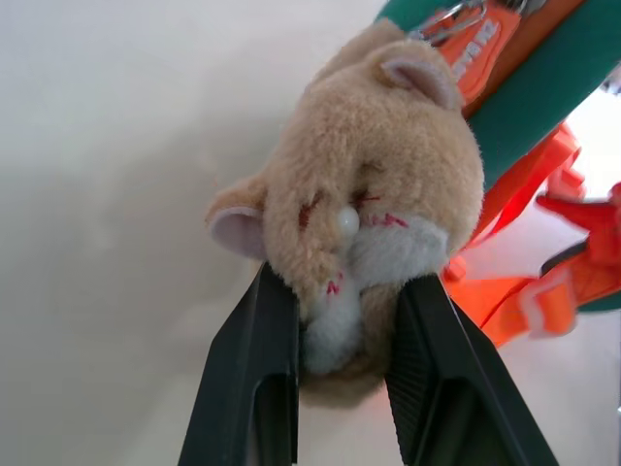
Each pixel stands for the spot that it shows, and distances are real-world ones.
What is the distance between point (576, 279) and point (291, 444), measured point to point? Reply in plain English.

The vector from point (576, 279) to point (291, 444) has a length of 7.7 in.

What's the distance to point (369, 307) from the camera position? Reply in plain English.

The camera is separated from point (369, 307) by 2.8 in.

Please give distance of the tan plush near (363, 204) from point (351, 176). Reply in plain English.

The estimated distance from point (351, 176) to the tan plush near (363, 204) is 0.2 in.

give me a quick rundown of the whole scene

A tan plush toy with whitish muzzles and pink stitching sits at the fingertips of a dark gripper. Off to the right are blurry orange strips and a green and orange item with a metal clip. The rest of the background is a plain pale surface.

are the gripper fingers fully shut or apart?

apart

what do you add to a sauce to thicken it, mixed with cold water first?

cornstarch

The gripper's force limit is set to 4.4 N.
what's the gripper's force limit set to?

It's set to 4.4 N.

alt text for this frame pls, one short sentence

A tan plush animal toy between two dark gripper fingers, with green and orange items behind it.

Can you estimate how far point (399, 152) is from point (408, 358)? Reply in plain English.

The segment joining point (408, 358) and point (399, 152) has a length of 1.5 in.

